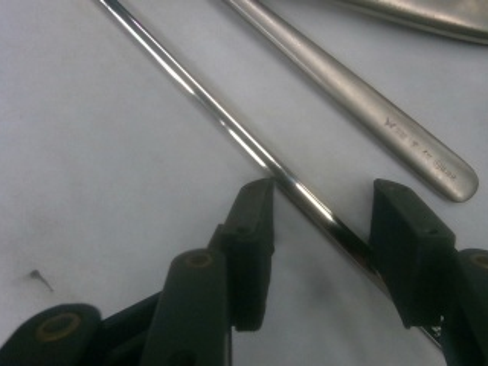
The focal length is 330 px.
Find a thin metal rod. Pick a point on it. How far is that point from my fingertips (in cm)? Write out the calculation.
Where the fingertips would meet: pixel (320, 202), depth ≈ 11.2 cm
Thin metal rod: pixel (414, 145), depth ≈ 10.6 cm
Forward = object depth − fingertip depth = 10.6 − 11.2 = -0.6 cm
Right of the fingertips ≈ 3.0 cm
Down from the fingertips ≈ -1.9 cm
Distance = √(forward² + right² + down²) = √((-0.6)² + 3.0² + (-1.9)²) = 3.6 cm
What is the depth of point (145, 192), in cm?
10.8
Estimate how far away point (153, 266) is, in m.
0.11
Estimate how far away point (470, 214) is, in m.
0.11
